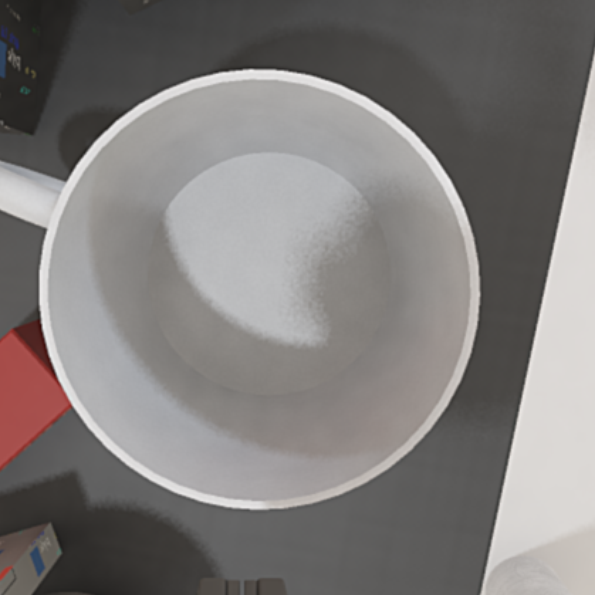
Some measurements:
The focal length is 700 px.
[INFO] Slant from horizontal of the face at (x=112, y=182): 87°
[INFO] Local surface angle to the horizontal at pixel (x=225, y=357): 0°
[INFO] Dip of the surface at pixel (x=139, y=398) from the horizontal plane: 86°
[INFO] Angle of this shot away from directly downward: 5°
